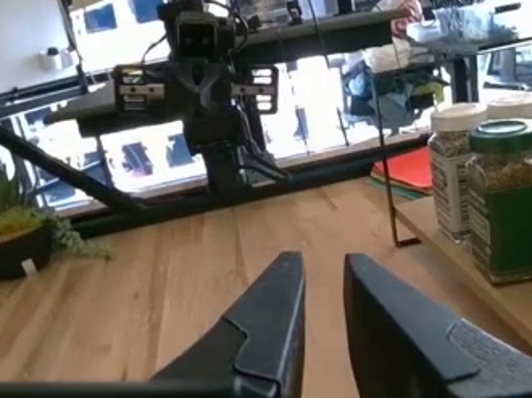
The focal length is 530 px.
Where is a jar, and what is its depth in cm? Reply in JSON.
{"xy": [508, 182], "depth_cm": 36.1}
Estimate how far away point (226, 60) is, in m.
0.615
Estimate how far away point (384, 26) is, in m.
1.174
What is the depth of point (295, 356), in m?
0.078
